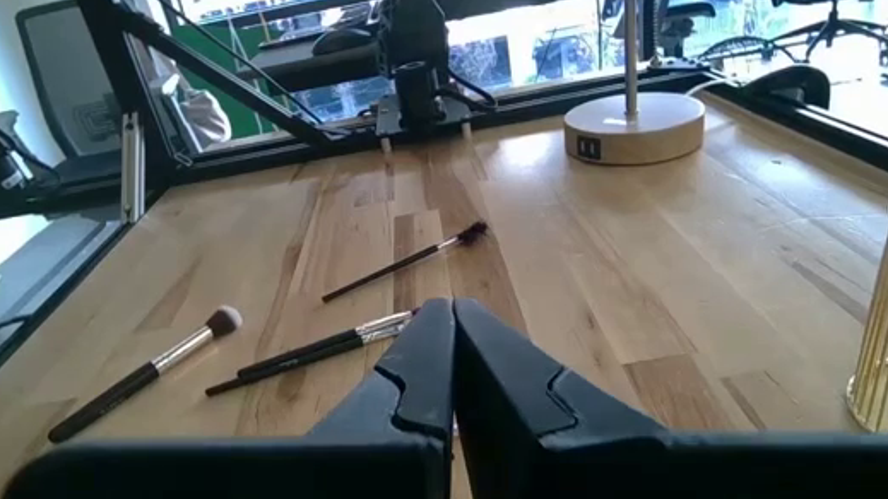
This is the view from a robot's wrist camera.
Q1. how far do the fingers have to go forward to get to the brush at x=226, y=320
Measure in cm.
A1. Around 26.6 centimetres forward.

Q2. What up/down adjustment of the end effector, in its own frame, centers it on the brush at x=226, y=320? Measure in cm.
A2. Shift 15.5 centimetres down.

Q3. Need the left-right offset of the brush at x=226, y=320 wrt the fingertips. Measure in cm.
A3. About 14.3 centimetres to the left.

